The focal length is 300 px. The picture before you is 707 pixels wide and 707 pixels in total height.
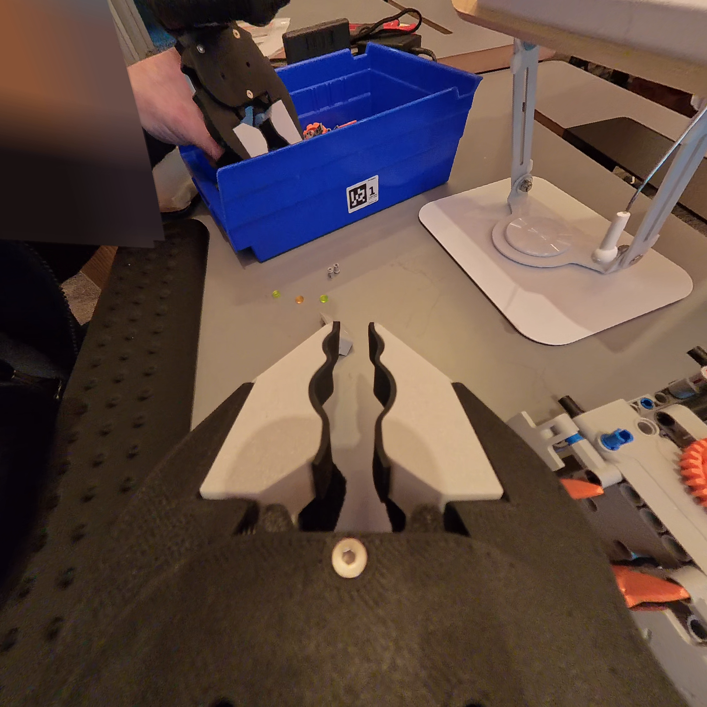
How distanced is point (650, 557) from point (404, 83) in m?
0.499

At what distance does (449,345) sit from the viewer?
0.249 metres

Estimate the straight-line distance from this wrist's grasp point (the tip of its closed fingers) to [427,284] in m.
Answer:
0.163

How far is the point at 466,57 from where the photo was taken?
55.9cm

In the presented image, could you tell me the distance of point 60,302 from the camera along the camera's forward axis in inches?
10.48

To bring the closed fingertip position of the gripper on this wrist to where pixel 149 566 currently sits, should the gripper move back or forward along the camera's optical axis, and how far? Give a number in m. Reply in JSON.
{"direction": "back", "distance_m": 0.101}

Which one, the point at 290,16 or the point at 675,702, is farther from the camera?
the point at 290,16

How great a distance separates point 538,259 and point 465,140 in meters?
0.278

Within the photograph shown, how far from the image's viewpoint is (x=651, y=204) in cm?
20.1

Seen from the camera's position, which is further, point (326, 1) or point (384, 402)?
point (326, 1)

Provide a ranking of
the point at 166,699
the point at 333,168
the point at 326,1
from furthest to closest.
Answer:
1. the point at 326,1
2. the point at 333,168
3. the point at 166,699

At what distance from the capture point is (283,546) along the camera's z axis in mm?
51

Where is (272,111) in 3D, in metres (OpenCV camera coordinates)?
(-0.078, -0.234, 0.286)

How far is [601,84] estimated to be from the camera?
503 millimetres

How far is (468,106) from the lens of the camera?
312 mm

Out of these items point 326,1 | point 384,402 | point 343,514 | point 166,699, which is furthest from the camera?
point 326,1

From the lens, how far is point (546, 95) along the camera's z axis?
0.501 metres

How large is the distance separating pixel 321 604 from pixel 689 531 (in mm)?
119

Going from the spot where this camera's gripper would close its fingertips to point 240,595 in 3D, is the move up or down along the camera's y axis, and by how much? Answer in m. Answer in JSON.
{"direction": "down", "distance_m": 0.052}

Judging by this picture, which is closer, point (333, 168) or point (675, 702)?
point (675, 702)

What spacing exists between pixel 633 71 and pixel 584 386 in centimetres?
18.6

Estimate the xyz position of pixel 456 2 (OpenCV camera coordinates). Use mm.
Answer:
(84, -286, 241)

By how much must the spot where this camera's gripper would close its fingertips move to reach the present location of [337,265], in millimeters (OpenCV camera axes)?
(-17, -75, 150)

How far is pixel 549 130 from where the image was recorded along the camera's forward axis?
1.422 feet

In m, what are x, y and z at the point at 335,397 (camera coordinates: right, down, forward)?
(-0.014, 0.034, 0.233)

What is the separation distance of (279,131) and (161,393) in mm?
270

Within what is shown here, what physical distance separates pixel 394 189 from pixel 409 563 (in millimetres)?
377
